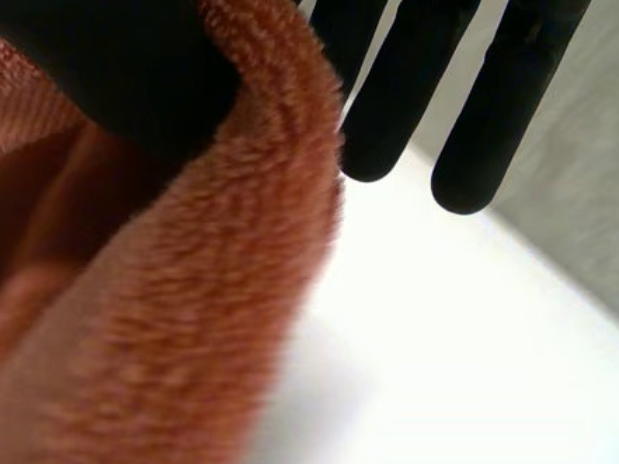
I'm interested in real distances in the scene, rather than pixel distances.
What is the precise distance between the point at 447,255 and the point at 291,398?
0.265 m

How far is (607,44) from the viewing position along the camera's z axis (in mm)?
590

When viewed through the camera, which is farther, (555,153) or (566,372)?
(555,153)

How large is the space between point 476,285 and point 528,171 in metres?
0.258

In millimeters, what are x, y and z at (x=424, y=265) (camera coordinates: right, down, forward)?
(87, 25, 424)

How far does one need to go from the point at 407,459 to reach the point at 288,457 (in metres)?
0.063

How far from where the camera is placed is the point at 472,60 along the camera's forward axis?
2.207 ft

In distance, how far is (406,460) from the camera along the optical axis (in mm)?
248

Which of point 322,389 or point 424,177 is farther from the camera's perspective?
point 424,177

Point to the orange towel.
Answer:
[131,356]

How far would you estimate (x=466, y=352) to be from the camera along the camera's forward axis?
0.352 meters

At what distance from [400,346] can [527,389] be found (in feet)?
0.339

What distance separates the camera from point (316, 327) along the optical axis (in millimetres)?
287

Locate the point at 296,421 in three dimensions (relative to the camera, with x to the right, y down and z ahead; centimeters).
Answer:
(-0.5, 7.7, 23.1)

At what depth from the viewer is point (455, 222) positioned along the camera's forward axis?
1.832 feet

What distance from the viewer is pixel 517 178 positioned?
2.159 ft

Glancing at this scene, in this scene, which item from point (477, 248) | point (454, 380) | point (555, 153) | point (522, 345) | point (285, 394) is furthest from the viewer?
point (555, 153)

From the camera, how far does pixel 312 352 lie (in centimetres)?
27.1
